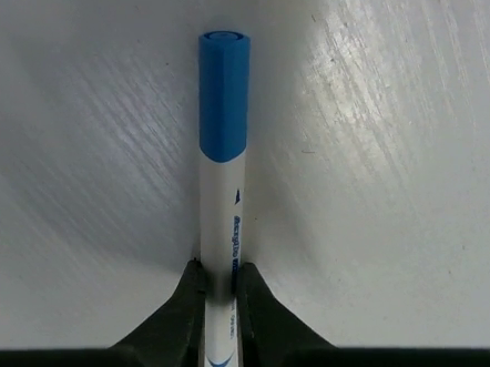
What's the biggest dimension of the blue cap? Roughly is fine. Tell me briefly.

Looks like 3 cm.

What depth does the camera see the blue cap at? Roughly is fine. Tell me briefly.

Roughly 10 cm from the viewpoint.

